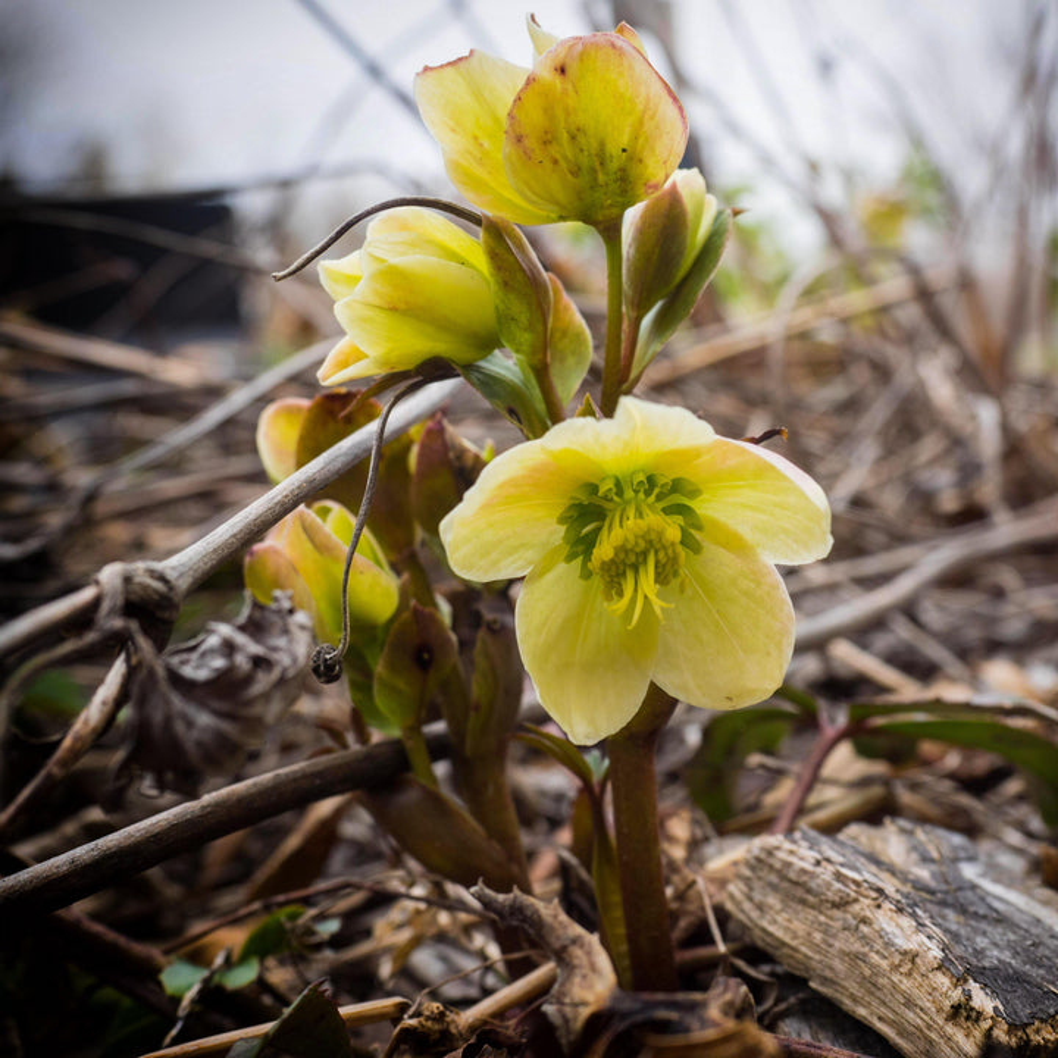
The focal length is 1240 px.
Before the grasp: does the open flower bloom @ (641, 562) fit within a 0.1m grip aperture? yes
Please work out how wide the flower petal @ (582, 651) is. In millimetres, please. 22mm
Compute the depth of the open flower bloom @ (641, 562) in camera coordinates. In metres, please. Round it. 0.20m
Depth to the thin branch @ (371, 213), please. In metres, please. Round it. 0.19m
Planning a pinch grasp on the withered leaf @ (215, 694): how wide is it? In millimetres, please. 26mm
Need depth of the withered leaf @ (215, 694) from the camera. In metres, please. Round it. 0.20m
